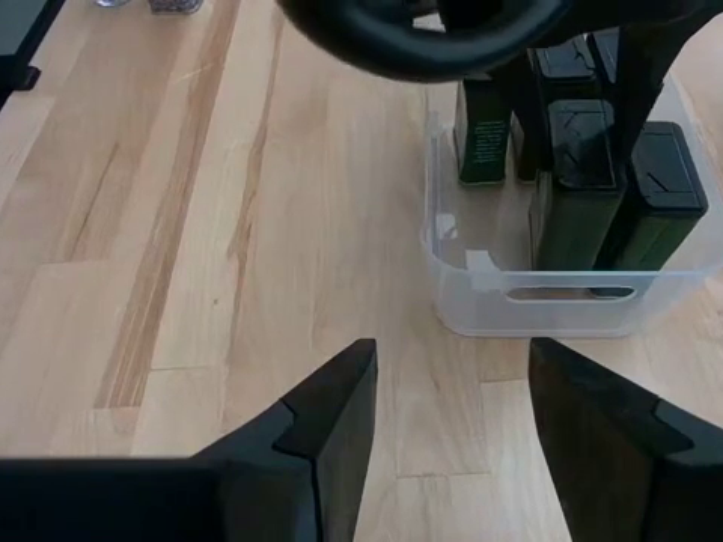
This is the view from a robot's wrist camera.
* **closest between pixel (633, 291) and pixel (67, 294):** pixel (633, 291)
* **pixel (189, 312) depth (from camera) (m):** 0.31
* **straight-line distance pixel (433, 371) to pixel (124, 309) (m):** 0.19
